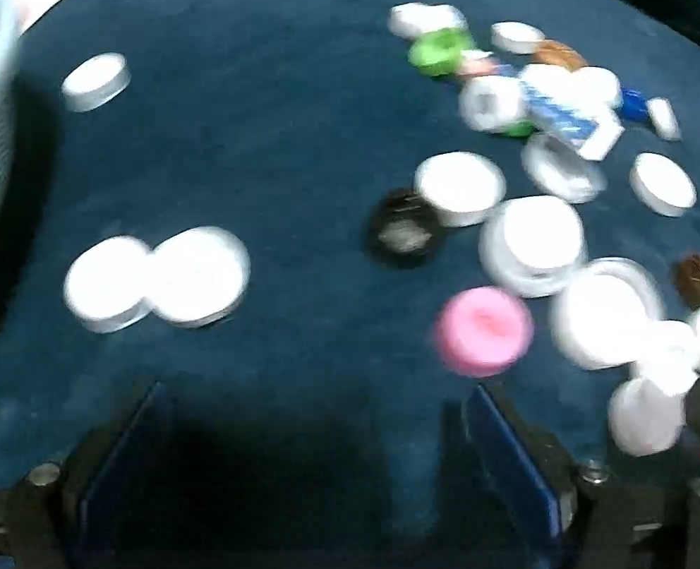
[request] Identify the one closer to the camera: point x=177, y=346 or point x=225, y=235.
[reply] point x=177, y=346
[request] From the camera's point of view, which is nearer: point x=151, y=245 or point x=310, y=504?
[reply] point x=310, y=504
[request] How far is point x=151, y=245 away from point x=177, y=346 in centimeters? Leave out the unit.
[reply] 4.1
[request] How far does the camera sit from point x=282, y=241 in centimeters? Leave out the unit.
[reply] 15.8
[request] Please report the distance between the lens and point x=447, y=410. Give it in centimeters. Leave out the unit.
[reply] 13.7
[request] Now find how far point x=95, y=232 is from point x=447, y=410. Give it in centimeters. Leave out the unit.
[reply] 14.5
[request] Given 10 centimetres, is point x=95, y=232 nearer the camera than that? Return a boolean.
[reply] false
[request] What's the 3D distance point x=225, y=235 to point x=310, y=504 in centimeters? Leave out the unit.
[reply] 9.8
